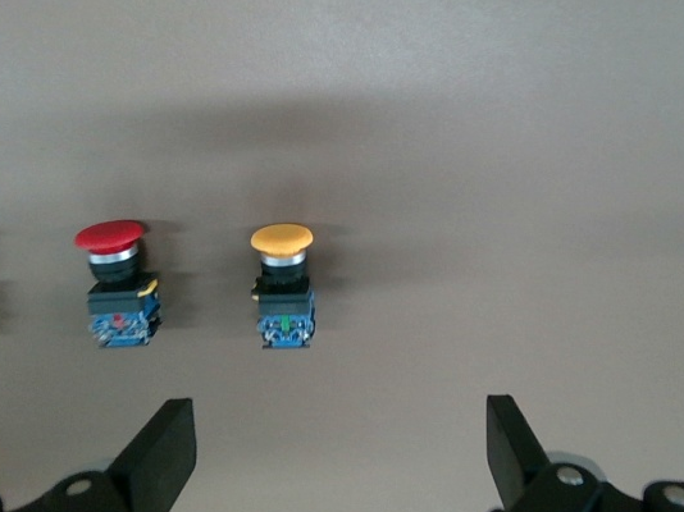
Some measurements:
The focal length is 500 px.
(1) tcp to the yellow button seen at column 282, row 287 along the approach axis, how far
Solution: approximately 160 millimeters
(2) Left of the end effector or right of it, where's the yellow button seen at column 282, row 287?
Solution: left
